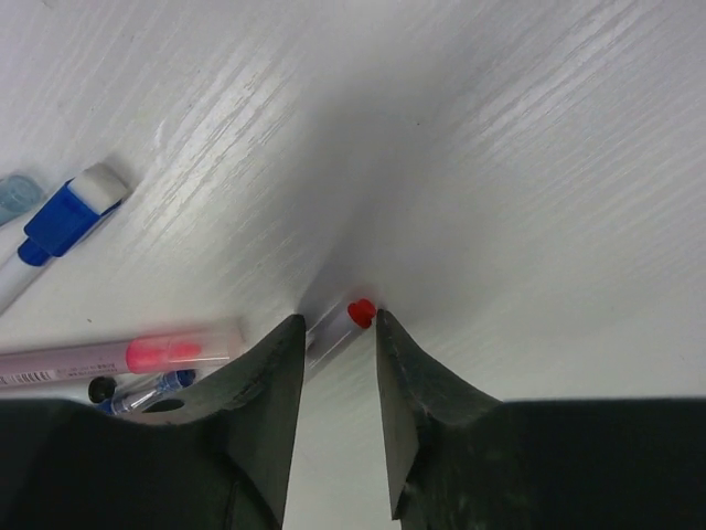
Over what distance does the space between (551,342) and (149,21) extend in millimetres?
153

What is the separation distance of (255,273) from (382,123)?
62mm

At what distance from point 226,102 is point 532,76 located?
0.262ft

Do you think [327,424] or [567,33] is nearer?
[567,33]

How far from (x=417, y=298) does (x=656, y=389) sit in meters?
0.10

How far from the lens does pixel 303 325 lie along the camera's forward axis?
0.14 metres

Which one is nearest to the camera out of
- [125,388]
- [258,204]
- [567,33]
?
[567,33]

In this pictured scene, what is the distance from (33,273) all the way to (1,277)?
0.01 meters

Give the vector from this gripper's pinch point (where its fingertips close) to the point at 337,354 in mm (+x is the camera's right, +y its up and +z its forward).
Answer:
(-1, -12, 6)

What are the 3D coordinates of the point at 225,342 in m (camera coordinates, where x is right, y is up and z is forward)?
(-0.045, -0.026, 0.152)

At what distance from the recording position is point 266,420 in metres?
0.08

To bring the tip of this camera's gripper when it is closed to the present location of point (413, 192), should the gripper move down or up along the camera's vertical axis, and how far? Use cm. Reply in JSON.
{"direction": "up", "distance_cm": 4.1}

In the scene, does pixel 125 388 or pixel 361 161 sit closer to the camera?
pixel 361 161

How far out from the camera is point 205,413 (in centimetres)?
7.0

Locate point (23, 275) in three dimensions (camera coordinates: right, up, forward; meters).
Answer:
(-0.106, -0.002, 0.137)

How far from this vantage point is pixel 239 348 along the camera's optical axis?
154mm

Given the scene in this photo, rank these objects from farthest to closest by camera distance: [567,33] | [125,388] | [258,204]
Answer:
[125,388], [258,204], [567,33]

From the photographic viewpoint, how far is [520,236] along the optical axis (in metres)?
0.13

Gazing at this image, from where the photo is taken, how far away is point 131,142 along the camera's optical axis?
123 mm

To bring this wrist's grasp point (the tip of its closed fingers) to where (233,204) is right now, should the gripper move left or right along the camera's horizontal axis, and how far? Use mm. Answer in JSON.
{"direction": "left", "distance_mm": 31}

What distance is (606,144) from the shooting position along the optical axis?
0.384ft

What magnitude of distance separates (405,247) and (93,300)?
4.27 inches

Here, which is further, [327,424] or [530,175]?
[327,424]

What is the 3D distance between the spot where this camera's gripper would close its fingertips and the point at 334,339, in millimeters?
7

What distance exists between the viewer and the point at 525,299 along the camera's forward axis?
14.1 cm

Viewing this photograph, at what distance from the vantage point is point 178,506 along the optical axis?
0.05m

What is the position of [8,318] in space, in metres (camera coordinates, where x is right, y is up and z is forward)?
(-0.125, -0.018, 0.155)
